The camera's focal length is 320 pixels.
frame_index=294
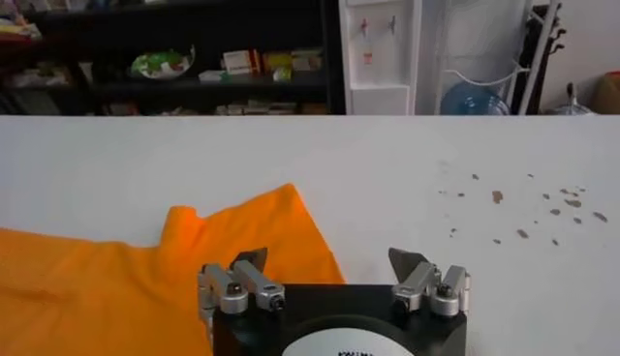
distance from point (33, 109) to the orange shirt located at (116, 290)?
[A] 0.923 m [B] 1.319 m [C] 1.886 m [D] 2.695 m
[D] 2.695 m
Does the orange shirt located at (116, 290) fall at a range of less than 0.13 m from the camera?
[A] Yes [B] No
[B] No
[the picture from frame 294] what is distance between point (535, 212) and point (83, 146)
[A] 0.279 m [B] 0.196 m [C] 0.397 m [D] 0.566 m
[D] 0.566 m
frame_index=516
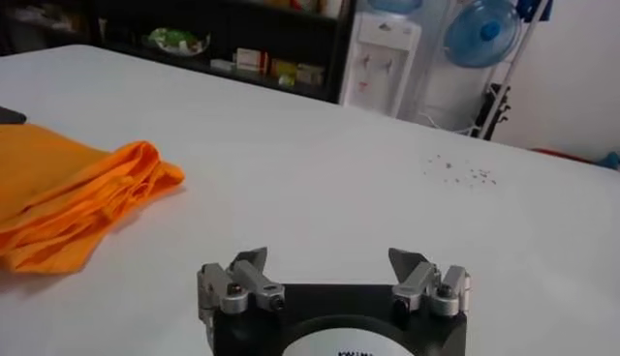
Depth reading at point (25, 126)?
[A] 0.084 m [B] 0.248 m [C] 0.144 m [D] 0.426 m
[D] 0.426 m
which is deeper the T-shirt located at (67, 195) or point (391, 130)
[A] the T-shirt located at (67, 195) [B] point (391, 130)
[B] point (391, 130)
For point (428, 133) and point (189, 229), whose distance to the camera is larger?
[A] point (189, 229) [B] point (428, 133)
[B] point (428, 133)
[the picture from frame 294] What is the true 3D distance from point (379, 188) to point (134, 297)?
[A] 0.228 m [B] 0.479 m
[A] 0.228 m
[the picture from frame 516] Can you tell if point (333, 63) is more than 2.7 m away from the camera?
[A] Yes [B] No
[B] No
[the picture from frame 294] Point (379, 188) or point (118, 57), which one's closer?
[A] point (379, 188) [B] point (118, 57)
[A] point (379, 188)
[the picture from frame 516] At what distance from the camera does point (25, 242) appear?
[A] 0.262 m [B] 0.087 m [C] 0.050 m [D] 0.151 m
[A] 0.262 m
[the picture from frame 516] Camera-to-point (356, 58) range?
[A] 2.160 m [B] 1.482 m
[B] 1.482 m
